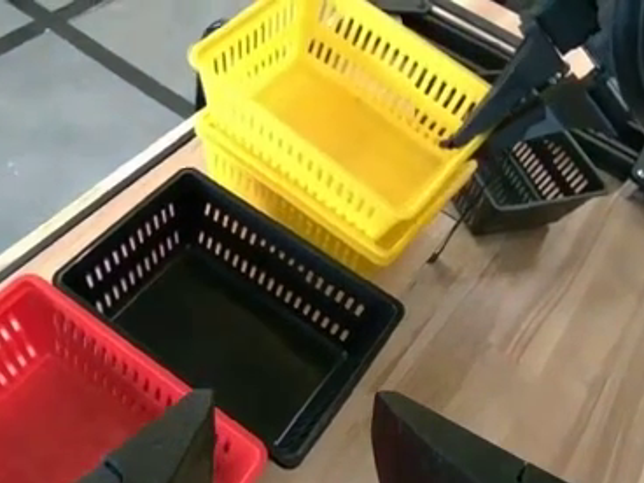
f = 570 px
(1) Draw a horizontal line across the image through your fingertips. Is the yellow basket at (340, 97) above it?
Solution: yes
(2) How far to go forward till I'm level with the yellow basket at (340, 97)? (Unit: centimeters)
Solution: approximately 43.9 centimeters
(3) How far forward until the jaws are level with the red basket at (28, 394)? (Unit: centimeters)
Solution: approximately 21.0 centimeters
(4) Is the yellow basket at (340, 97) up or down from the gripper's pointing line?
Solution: up
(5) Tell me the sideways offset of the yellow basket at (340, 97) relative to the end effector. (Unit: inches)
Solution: right by 2.6 inches
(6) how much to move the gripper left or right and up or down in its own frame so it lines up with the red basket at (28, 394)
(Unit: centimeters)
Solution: left by 14.7 centimeters, down by 10.4 centimeters
